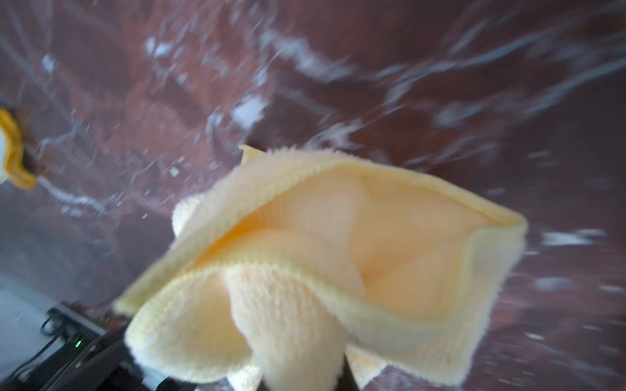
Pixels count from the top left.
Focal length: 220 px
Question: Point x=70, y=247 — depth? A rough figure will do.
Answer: Around 27 cm.

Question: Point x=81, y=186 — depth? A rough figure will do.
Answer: Around 21 cm.

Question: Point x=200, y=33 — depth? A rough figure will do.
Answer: Around 12 cm.

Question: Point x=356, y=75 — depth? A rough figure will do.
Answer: Around 10 cm.

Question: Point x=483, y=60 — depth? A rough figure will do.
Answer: Around 8 cm.

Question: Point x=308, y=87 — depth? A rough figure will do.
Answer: Around 11 cm.

